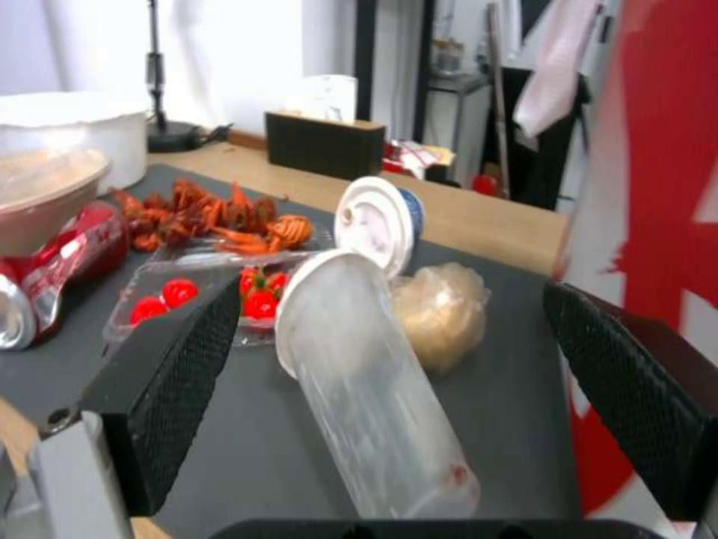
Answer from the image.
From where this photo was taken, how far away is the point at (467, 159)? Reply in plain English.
The point at (467, 159) sits 215.6 cm from the camera.
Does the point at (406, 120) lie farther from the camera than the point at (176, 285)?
yep
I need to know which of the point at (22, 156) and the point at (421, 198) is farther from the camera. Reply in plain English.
Out of the point at (22, 156) and the point at (421, 198), the one further from the camera is the point at (421, 198).
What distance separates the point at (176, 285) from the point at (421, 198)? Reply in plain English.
The real-world distance between the point at (176, 285) and the point at (421, 198) is approximately 44.5 cm.
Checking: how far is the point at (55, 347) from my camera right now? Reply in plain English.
In this image, the depth of the point at (55, 347) is roughly 30.5 cm.
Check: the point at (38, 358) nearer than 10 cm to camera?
nope
